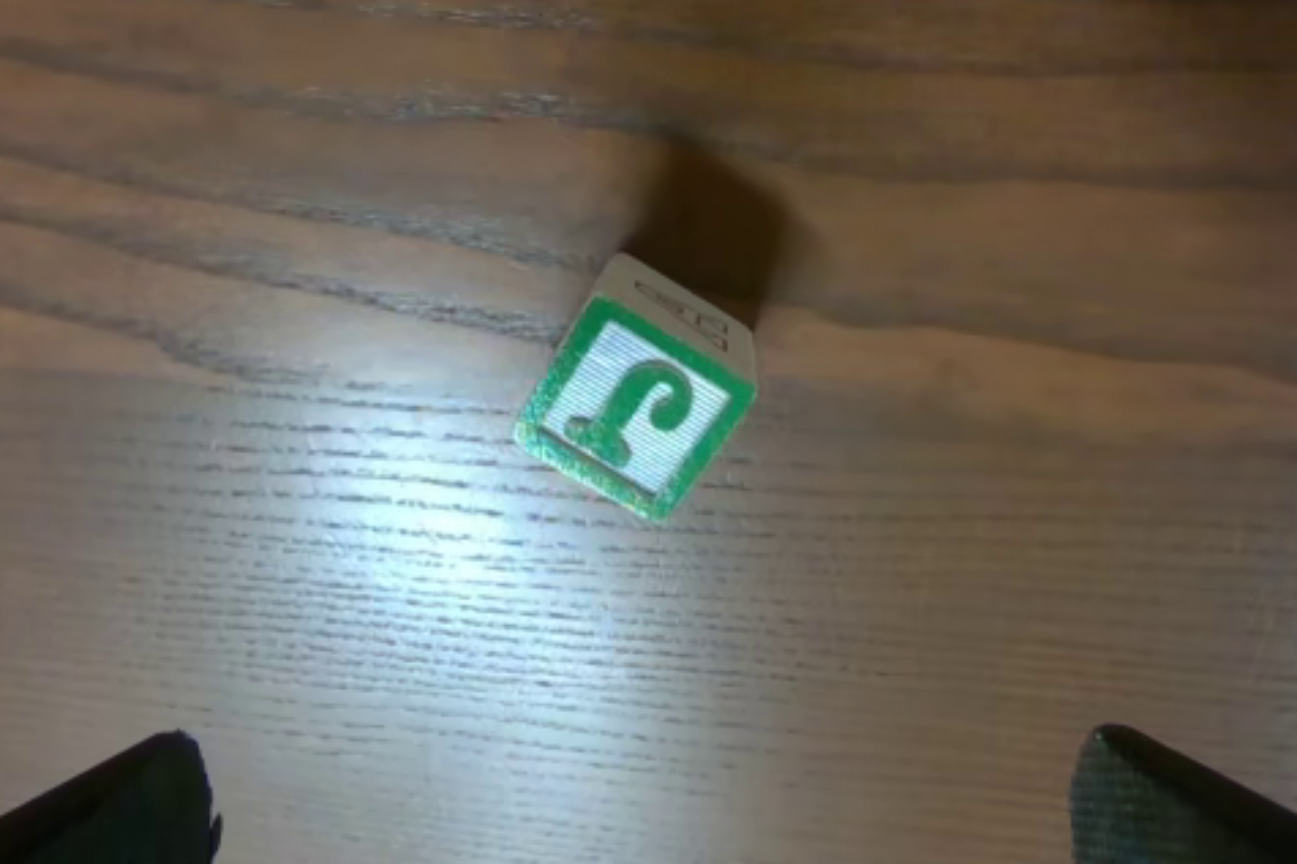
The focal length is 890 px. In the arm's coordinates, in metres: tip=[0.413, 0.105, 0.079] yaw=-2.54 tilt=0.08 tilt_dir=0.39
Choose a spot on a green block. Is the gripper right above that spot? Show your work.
Green block: at (636, 404)
Going straight down, the gripper lands at: (656, 537)
Gap right in the image: about -0.003 m
Gap up in the image: about 0.024 m
Image right, in the arm's axes = (cos(yaw), sin(yaw)) = (cos(-2.54), sin(-2.54)) = (-0.824, -0.566)
Image up, in the arm's axes = (-sin(yaw), cos(yaw)) = (0.566, -0.824)
Move = gap right * image right + gap up * image up = -0.003 * (-0.824, -0.566) + 0.024 * (0.566, -0.824) = (0.016, -0.018) m
New position = tip + move = (0.413, 0.105) + (0.016, -0.018) = (0.429, 0.087) m
Distance to move = sqrt(0.016^2 + (-0.018)^2) = 0.024 m
Lined up (within 0.02 m)? 0.024 >= 0.02, so no
